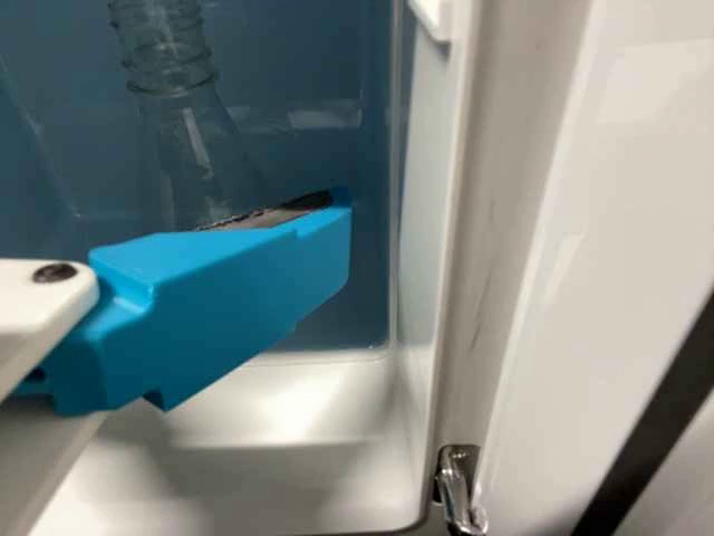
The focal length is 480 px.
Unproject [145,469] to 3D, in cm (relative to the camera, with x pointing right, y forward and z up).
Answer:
(-8.1, 19.3, -7.9)

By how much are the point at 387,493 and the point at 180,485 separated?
79 millimetres

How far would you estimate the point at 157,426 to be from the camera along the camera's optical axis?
0.207 m

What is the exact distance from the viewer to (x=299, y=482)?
0.602 feet

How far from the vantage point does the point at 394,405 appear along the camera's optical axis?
0.663 ft

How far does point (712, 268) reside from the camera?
0.236ft

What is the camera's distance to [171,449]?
199mm

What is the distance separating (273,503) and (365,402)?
0.052 meters

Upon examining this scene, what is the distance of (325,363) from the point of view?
0.223 meters

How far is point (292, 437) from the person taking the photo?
0.648 ft

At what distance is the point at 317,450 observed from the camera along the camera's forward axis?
0.629 ft

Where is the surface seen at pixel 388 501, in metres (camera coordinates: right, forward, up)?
(0.013, 0.174, -0.083)

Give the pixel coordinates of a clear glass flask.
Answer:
(180, 134)

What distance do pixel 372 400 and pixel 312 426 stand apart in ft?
0.088

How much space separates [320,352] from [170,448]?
0.243 feet
